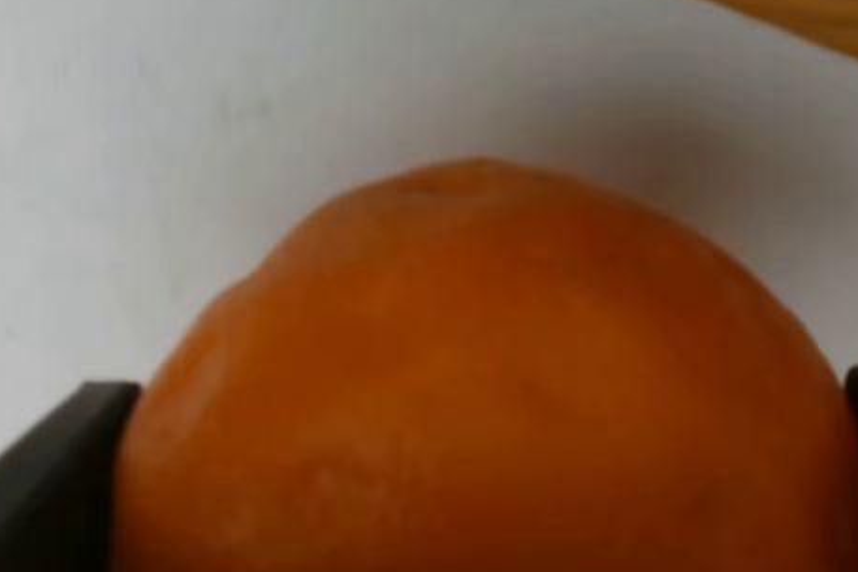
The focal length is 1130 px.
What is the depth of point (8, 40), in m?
0.15
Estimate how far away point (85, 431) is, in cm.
10.5
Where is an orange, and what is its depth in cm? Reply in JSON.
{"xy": [492, 377], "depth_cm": 8.7}
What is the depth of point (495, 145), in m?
0.15
